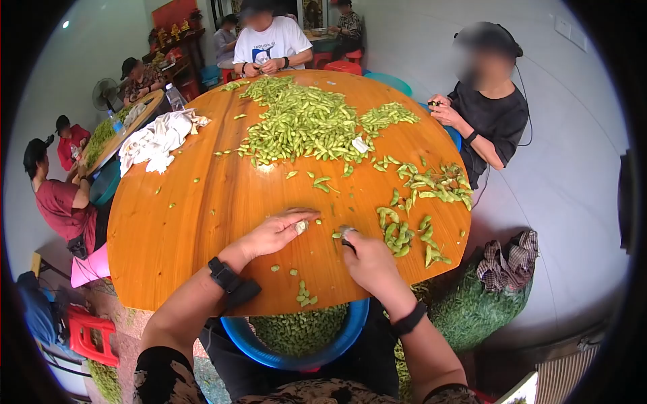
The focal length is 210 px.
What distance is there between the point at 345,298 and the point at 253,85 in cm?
92.6

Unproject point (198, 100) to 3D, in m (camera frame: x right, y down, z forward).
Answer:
(-0.634, -0.530, 0.854)

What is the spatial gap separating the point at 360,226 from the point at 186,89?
10.089 ft

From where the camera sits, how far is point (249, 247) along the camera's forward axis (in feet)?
1.081

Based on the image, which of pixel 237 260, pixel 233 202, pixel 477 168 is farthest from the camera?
pixel 477 168

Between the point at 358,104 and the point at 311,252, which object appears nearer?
the point at 311,252

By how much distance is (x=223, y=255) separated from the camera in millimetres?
311

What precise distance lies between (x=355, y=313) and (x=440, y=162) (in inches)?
19.81

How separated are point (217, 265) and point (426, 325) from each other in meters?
0.341

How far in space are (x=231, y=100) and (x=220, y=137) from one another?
293 millimetres

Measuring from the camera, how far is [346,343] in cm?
42.8

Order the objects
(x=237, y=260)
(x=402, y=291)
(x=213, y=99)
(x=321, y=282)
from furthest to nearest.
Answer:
(x=213, y=99) → (x=321, y=282) → (x=237, y=260) → (x=402, y=291)

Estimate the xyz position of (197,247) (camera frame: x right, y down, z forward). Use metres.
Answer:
(-0.273, 0.101, 0.396)

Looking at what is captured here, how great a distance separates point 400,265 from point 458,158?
1.427ft

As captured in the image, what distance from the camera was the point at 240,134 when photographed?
2.048 feet

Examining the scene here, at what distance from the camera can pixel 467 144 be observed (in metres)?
0.676

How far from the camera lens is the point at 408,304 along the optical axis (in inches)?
10.09

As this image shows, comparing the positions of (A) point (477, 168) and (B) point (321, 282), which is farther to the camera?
(A) point (477, 168)

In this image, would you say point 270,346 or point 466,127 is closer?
point 270,346

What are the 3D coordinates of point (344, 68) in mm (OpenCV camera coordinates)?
(254, -1387, 1823)

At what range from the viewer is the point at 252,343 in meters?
0.454

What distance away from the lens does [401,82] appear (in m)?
1.507

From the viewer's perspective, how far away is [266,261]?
380 mm
